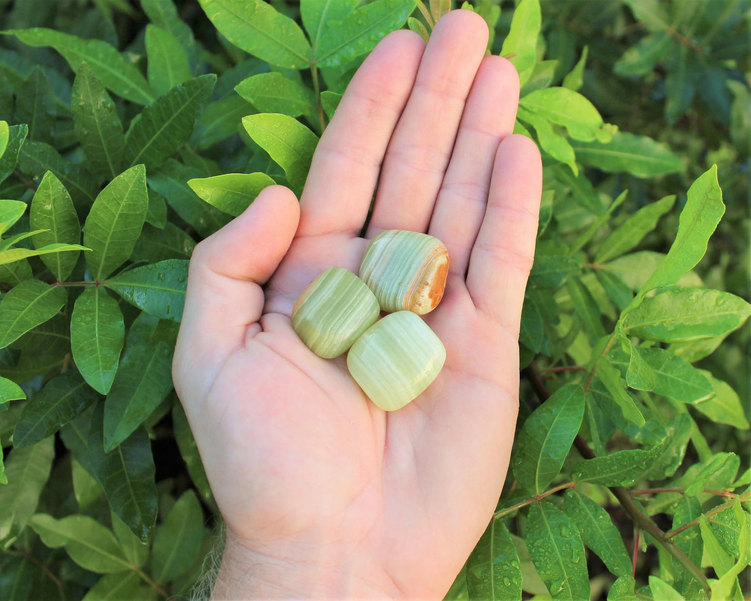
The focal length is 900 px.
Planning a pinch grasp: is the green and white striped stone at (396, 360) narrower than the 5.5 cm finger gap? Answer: Yes
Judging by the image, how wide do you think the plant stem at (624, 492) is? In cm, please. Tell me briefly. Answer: Looks like 0.5 cm.
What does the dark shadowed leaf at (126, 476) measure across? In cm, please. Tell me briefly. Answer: I'd put it at 2.0 cm.
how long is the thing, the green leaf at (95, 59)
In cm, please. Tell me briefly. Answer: Around 6.4 cm long.
